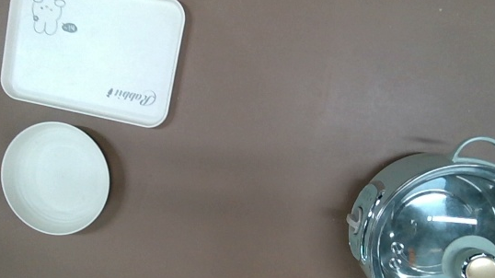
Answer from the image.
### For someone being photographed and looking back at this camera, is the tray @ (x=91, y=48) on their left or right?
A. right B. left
A.

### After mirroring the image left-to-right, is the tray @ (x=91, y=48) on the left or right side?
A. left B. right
B.

